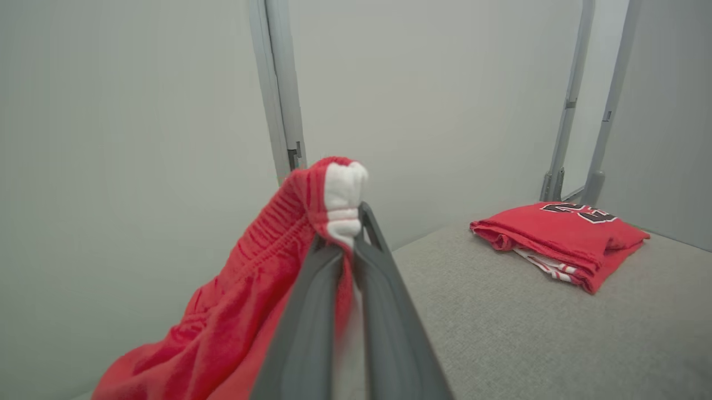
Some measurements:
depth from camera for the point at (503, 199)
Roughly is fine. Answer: 100 centimetres, roughly.
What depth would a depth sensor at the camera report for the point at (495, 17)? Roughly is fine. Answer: Roughly 70 centimetres.
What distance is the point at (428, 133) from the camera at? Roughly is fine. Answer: Roughly 71 centimetres from the viewpoint.
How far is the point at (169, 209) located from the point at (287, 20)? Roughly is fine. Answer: Roughly 39 centimetres in a straight line.
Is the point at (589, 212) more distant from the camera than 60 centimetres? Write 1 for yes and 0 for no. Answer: 0
